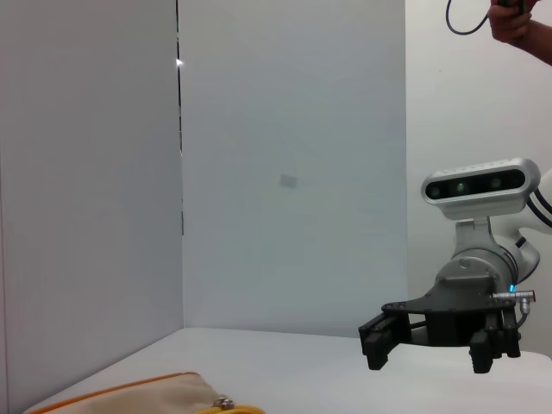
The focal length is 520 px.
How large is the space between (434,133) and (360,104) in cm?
73.0

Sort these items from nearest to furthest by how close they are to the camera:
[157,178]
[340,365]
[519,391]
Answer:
[519,391], [340,365], [157,178]

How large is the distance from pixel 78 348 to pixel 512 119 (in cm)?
121.8

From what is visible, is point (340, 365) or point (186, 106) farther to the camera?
point (186, 106)

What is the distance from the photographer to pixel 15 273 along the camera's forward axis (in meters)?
0.583

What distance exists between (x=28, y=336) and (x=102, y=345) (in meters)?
0.135

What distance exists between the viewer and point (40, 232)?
0.613 m

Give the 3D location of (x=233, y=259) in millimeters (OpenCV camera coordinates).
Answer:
(-62, 84, 881)

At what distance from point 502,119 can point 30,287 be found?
124.5cm

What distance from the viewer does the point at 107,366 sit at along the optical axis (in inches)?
28.91

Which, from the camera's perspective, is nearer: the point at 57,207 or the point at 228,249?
the point at 57,207

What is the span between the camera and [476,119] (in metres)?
1.431

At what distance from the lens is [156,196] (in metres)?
0.820

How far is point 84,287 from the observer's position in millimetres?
685

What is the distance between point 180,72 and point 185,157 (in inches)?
5.59

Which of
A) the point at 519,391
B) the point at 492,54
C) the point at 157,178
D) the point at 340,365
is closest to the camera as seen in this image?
the point at 519,391

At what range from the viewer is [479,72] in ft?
4.666

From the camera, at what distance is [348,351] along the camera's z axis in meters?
0.743

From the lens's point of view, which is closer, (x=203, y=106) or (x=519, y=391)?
(x=519, y=391)

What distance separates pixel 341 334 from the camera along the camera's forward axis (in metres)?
0.849

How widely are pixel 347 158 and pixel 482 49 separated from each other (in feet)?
2.685

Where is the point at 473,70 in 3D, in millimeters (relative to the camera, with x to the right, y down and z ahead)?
(545, -374, 1426)

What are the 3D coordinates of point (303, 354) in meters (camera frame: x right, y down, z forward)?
(0.046, 0.203, 0.736)
